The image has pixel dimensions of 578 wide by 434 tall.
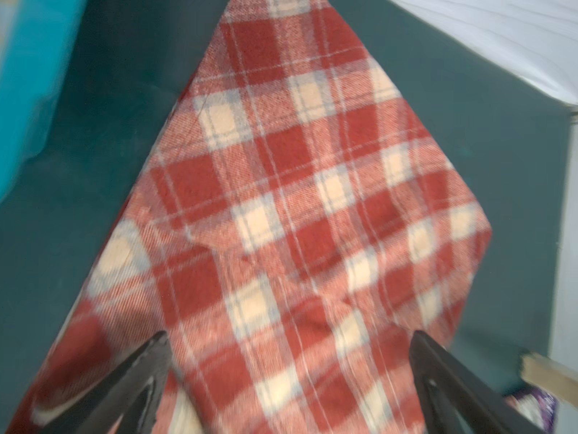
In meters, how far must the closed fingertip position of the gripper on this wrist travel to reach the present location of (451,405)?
0.05

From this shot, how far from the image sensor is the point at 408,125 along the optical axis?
11.57 inches

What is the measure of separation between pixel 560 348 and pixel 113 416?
0.69 meters

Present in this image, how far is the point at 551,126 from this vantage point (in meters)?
0.41

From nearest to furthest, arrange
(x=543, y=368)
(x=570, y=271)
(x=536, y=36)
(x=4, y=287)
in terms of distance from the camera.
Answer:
(x=4, y=287) → (x=536, y=36) → (x=543, y=368) → (x=570, y=271)

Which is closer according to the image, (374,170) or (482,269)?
(374,170)

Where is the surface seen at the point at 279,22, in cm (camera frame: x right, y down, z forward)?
(-0.9, -17.6, 23.2)

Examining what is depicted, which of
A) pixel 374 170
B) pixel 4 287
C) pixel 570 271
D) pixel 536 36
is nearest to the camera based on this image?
pixel 4 287

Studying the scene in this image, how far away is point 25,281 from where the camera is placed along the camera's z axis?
0.18m

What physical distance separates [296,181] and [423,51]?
237 mm

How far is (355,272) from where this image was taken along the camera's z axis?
262 mm

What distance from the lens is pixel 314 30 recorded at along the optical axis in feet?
0.80

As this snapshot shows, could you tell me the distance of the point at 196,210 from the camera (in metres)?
0.21

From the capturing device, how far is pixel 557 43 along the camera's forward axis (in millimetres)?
332

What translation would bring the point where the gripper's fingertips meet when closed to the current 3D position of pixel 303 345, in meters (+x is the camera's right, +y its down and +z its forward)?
(0.015, 0.071, 0.151)

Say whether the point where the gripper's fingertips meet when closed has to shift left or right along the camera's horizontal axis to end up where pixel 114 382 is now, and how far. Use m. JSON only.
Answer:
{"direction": "left", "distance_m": 0.049}

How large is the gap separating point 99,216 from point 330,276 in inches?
8.18

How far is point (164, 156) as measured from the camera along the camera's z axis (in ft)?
0.66

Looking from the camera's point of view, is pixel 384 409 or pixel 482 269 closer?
pixel 384 409

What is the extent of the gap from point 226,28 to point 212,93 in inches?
2.27

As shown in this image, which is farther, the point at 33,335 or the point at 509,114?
the point at 509,114

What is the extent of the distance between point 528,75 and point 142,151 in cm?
56.2

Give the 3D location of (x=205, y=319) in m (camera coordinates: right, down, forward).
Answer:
(-0.072, 0.083, 0.213)

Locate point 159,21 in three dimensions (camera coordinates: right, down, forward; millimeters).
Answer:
(-107, -150, 197)

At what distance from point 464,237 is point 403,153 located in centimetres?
14.4

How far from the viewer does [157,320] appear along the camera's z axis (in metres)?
0.20

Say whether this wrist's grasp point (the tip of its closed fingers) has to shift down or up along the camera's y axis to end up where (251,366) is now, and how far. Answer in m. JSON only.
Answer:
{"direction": "down", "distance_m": 0.080}
